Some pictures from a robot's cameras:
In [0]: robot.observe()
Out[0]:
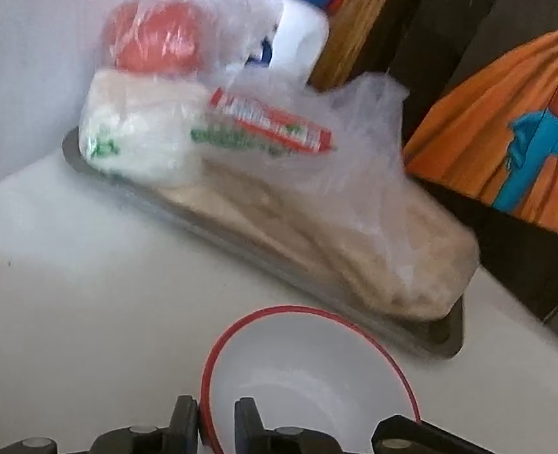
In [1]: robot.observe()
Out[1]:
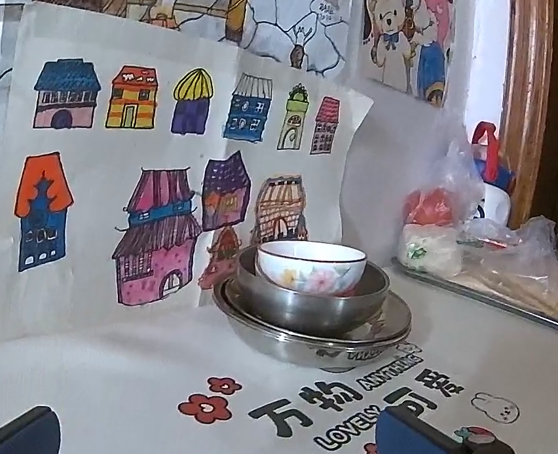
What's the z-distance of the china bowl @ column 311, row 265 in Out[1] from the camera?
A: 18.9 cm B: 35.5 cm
B

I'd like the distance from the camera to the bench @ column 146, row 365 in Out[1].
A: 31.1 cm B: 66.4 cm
A

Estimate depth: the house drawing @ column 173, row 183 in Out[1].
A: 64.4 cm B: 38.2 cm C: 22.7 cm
B

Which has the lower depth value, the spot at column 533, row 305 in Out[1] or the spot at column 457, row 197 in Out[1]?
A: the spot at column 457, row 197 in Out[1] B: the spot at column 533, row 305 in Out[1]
B

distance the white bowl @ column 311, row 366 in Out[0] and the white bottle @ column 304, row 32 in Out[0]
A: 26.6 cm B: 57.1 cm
A

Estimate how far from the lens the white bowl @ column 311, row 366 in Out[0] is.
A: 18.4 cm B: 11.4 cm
A

